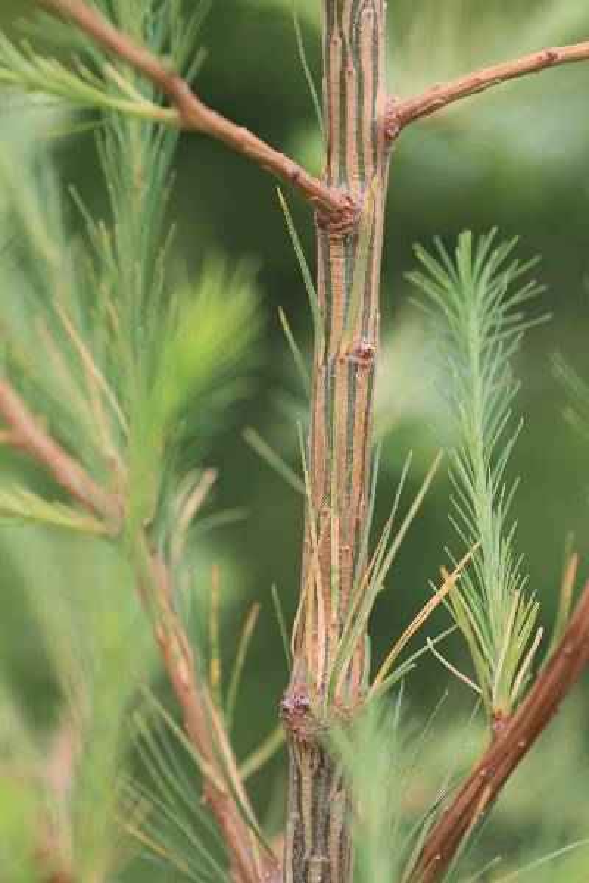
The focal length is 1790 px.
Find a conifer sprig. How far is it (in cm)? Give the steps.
Position in the image: (485, 448)
Edges: (471, 236), (498, 717)
Size in pixels = √((498 − 471)² + (717 − 236)²) = 482 px
Real size ≈ 7.5 cm
Depth = focal length × real size ÷ size in pixels = 1790 × 7.5 ÷ 482 = 27.9 cm
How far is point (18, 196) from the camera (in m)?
0.33
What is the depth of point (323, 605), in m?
0.26
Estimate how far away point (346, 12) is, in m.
0.25
